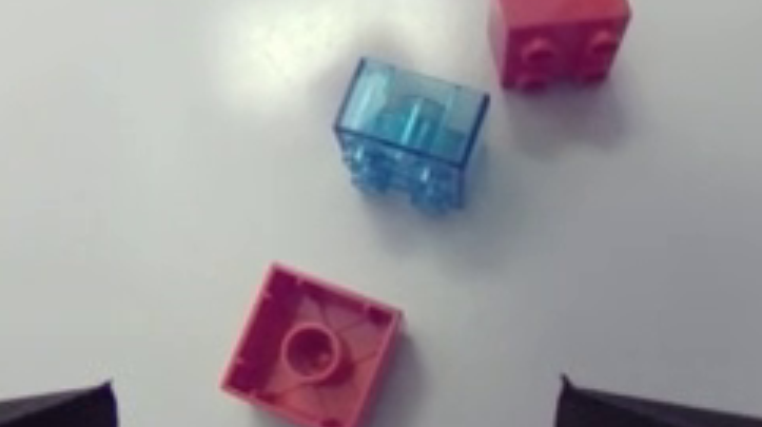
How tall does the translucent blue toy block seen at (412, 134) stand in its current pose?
I'd say 1.2 in.
